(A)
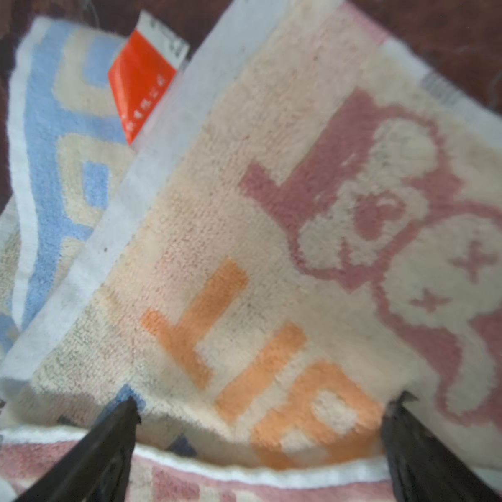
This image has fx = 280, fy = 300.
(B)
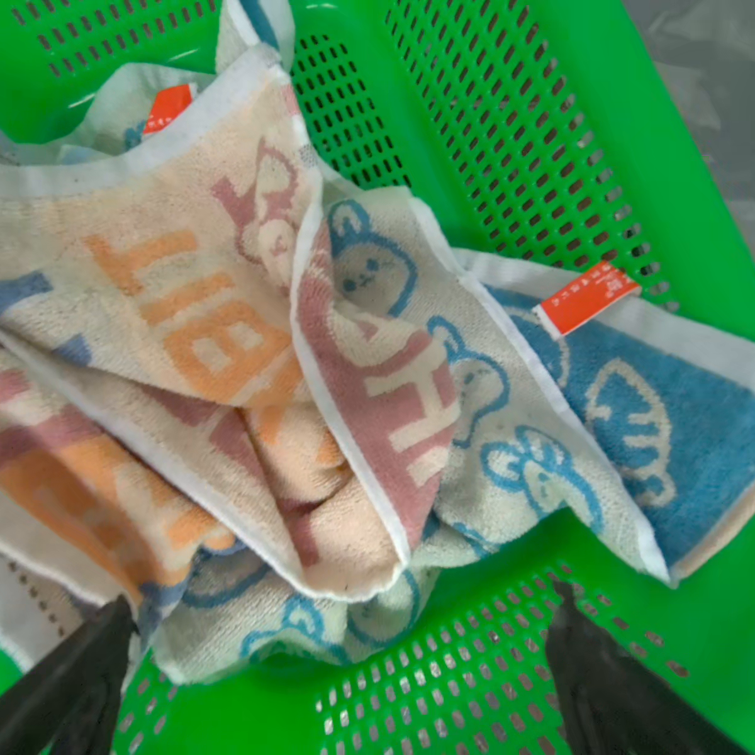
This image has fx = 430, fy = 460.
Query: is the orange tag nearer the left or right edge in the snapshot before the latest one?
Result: Left.
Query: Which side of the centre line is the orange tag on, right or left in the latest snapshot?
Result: Right.
